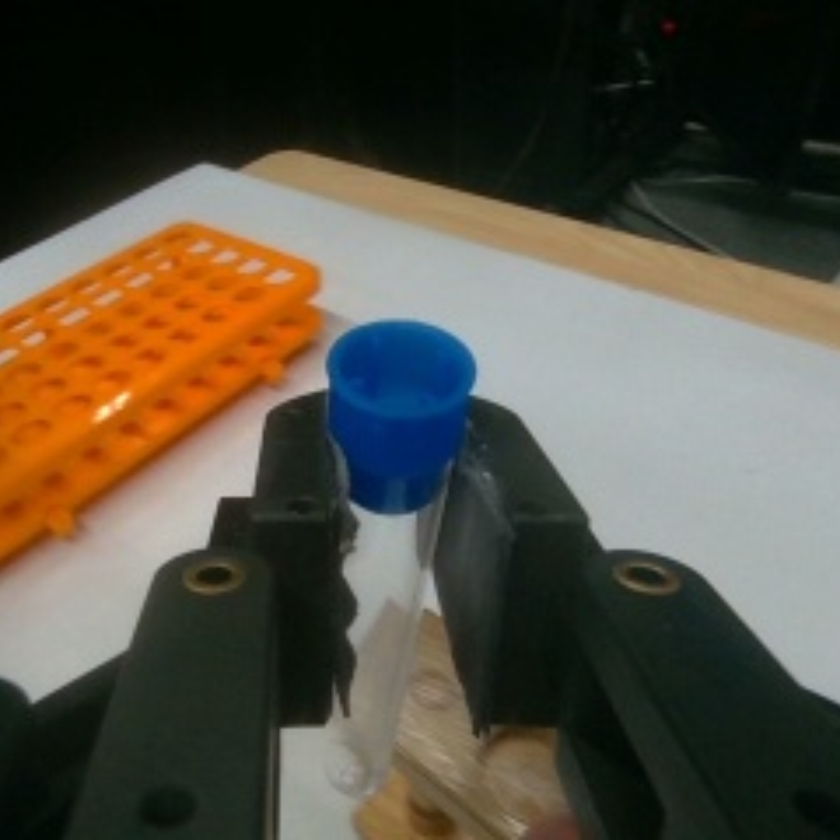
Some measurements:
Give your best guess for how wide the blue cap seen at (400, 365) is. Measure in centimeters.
1.2
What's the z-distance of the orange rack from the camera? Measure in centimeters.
35.4
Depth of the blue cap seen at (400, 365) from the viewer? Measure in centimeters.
7.5
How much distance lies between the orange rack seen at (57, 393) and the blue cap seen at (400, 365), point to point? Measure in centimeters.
30.6
